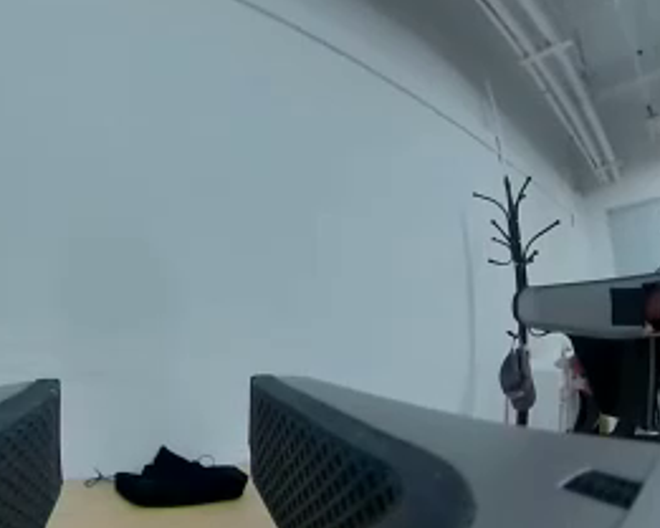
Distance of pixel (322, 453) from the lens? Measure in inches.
3 inches
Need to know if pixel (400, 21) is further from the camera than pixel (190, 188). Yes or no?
yes
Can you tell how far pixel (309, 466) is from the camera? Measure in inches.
3 inches
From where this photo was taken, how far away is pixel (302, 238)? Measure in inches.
43 inches
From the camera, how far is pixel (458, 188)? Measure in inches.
78 inches
